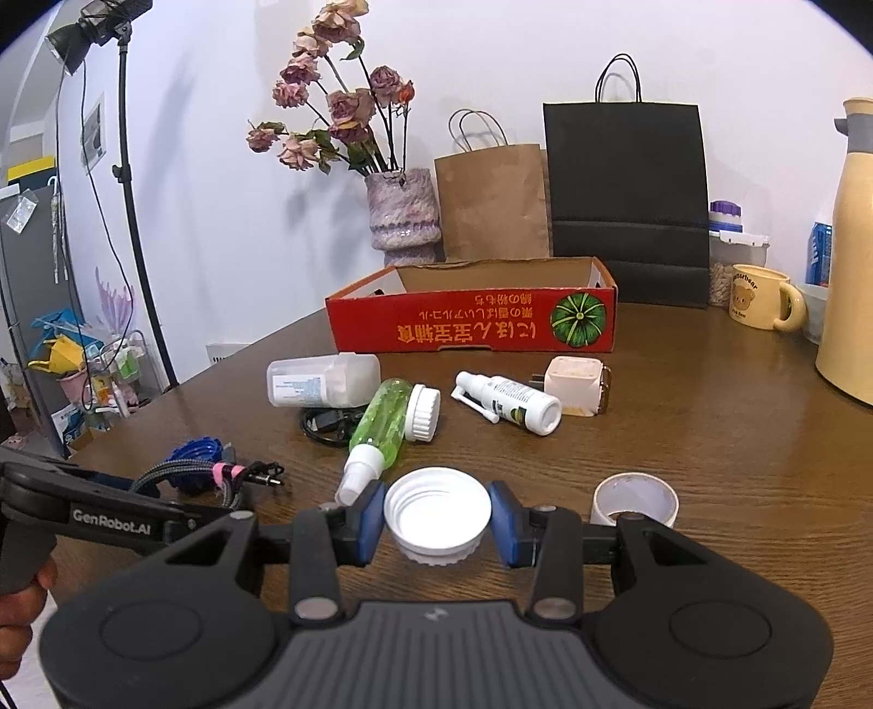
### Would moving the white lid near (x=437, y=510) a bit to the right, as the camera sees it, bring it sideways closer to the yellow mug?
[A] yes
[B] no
A

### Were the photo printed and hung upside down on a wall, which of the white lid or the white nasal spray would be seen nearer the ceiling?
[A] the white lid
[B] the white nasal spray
A

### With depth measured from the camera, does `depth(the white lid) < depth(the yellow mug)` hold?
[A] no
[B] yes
B

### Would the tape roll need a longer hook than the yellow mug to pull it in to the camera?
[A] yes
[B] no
B

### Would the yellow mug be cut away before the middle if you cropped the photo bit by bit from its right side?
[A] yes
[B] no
A

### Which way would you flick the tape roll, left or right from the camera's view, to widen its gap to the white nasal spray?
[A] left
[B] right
B

